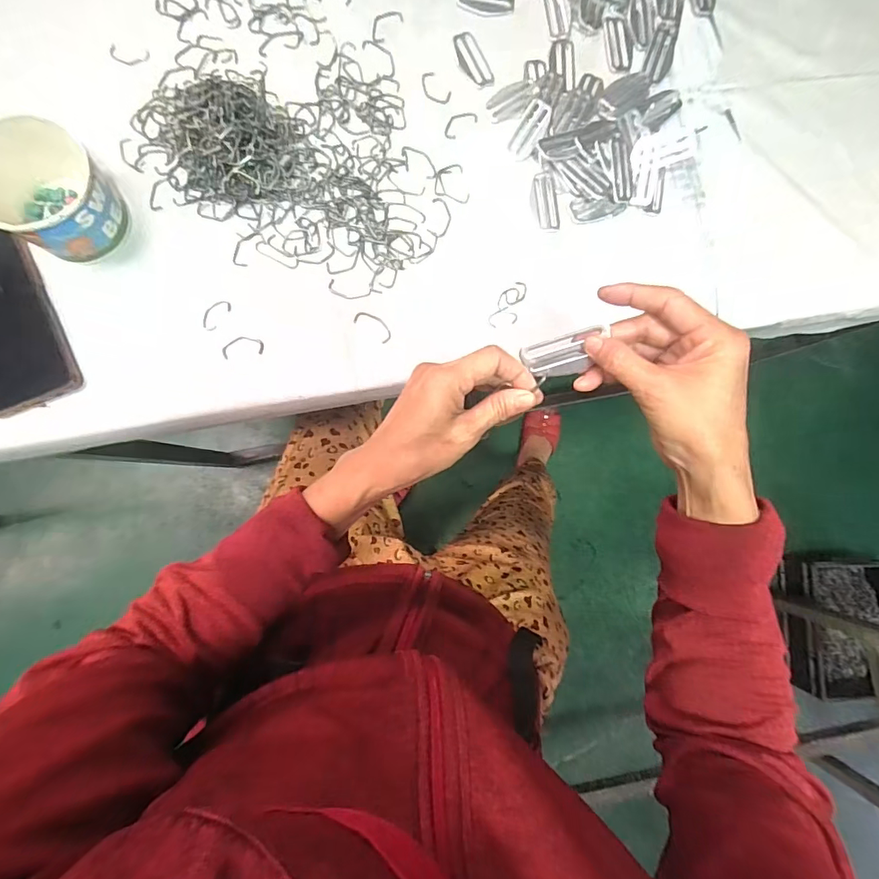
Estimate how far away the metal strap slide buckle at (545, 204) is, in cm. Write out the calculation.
Edge pixels: (541, 172), (549, 230)
Real size ≈ 5.9 cm
Size in the image = √((549 - 541)² + (230 - 172)²) = 59 px
Focal length ≈ 470 px
Distance = focal length · real size / size in the image = 470 · 5.9 / 59 = 47.0 cm
